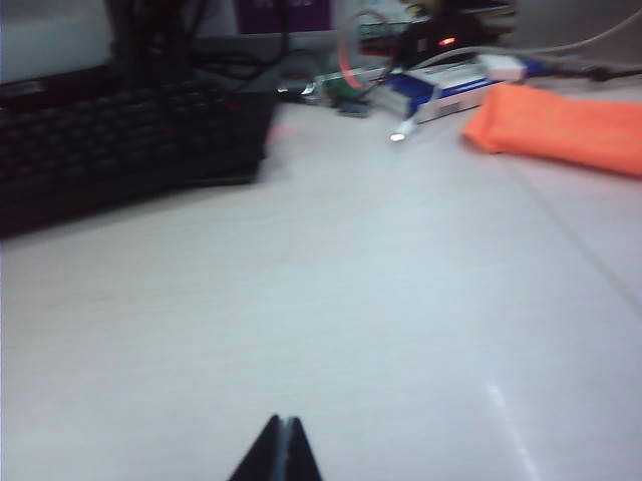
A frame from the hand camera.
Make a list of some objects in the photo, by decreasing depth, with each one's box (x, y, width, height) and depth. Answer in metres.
- black electronic device: [394, 0, 113, 68], 0.579 m
- black cable: [552, 66, 90, 16], 0.566 m
- black cable: [193, 0, 110, 90], 0.542 m
- black electronic device: [337, 99, 34, 19], 0.536 m
- black monitor stand: [103, 0, 88, 88], 0.462 m
- orange cloth: [463, 84, 179, 91], 0.452 m
- black keyboard: [0, 80, 274, 155], 0.369 m

